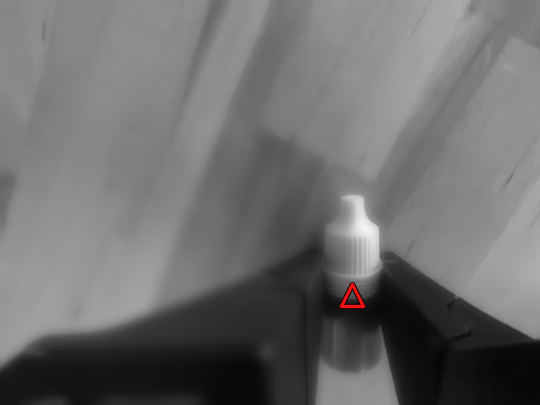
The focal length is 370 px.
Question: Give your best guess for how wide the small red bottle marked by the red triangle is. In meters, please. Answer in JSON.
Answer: {"estimate_m": 0.013}

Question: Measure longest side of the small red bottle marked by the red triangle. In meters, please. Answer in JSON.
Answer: {"estimate_m": 0.046}

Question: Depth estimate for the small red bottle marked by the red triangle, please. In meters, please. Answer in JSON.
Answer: {"estimate_m": 0.087}

